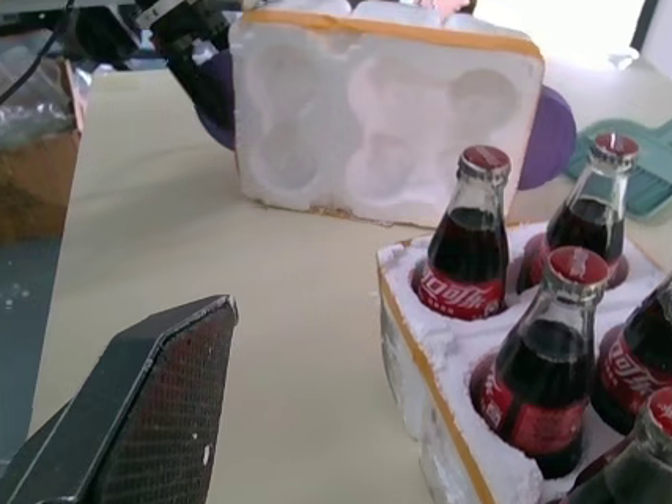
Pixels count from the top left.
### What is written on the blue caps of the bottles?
The caps are red, not blue.

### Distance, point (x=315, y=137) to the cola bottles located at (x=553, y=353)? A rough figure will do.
32 cm

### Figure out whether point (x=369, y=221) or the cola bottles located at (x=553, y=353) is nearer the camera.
the cola bottles located at (x=553, y=353)

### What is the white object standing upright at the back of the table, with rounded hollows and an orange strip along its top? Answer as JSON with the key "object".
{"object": "foam packaging piece"}

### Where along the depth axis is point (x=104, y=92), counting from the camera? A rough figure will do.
80 cm

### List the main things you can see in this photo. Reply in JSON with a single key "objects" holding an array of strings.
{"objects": ["glass bottles of dark drink", "white foam holder", "white foam piece with rounded hollows", "black gripper finger", "black robotic gripper", "purple round objects", "green plastic object", "pale tabletop", "brown cardboard box"]}

